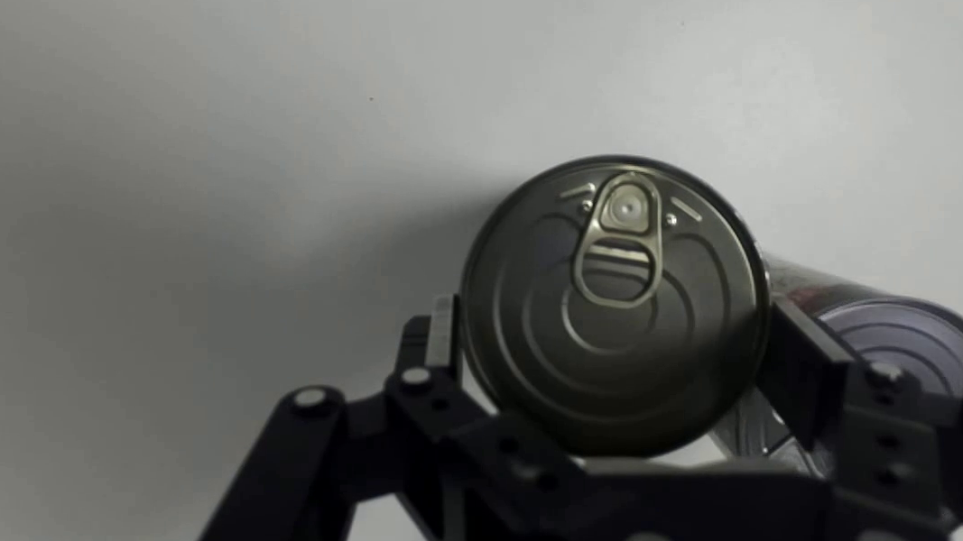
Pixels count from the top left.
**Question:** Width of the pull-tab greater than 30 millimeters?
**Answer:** no

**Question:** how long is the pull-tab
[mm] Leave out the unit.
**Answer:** 31

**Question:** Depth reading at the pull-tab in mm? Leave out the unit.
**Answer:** 146

